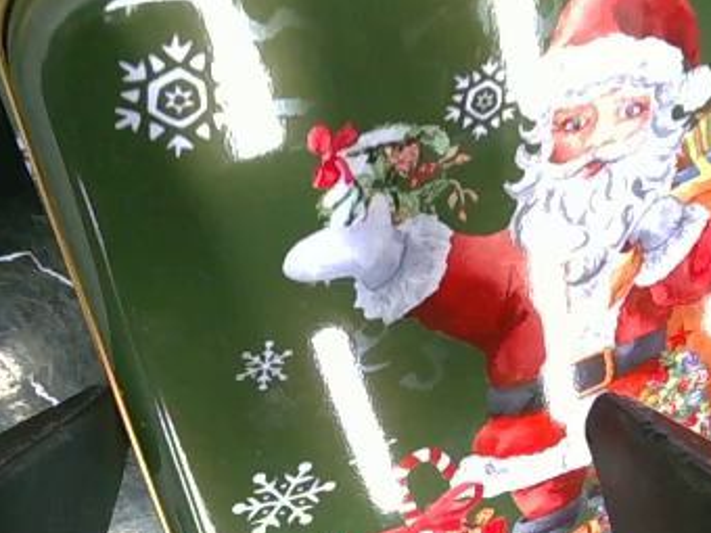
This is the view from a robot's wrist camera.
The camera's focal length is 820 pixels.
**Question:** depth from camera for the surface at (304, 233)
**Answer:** 12.0 cm

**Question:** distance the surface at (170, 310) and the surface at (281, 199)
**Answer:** 2.3 cm

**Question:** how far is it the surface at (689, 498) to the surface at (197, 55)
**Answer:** 8.4 cm

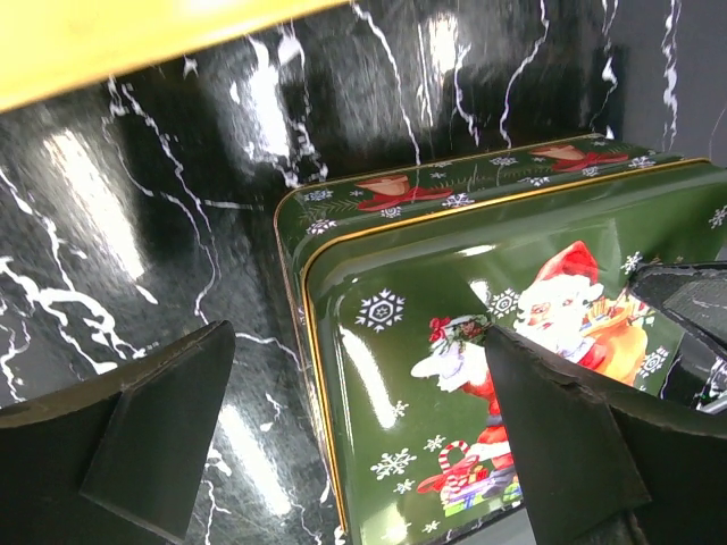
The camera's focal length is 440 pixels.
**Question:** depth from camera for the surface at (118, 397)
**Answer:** 8.2 cm

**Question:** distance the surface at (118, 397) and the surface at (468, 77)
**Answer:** 16.8 cm

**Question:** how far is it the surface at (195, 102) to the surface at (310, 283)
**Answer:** 7.7 cm

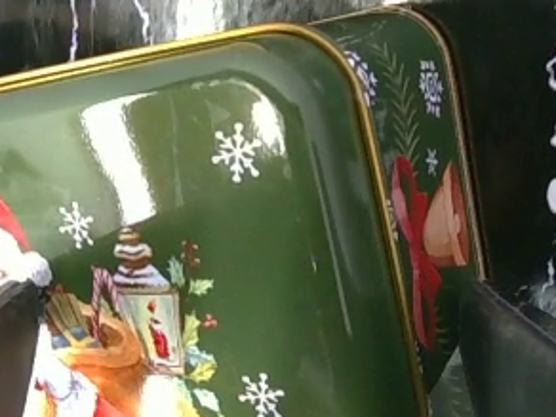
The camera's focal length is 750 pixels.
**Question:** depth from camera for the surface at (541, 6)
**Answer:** 14.5 cm

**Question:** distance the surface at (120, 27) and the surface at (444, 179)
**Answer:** 10.5 cm

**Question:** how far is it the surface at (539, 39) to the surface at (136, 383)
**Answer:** 10.2 cm

